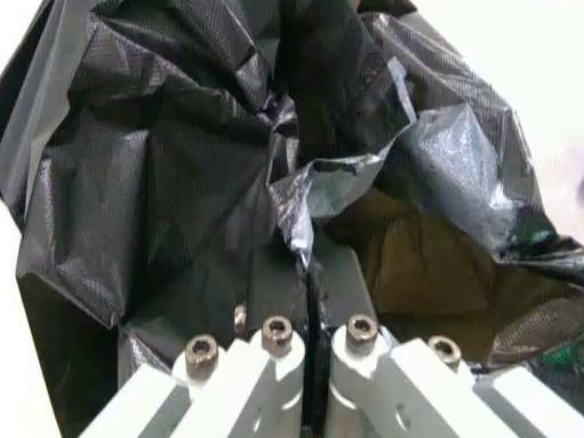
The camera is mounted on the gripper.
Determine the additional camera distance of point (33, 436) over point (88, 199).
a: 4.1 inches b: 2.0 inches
a
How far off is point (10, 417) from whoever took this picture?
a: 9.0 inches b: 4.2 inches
a
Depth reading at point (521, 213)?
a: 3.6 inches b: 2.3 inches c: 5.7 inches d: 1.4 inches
c
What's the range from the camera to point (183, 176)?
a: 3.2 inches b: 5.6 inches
b
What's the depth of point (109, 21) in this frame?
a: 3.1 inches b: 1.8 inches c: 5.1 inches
c
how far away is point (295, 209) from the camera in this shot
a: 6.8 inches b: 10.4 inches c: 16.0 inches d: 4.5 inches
d
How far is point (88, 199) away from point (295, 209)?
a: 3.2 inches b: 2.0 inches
a
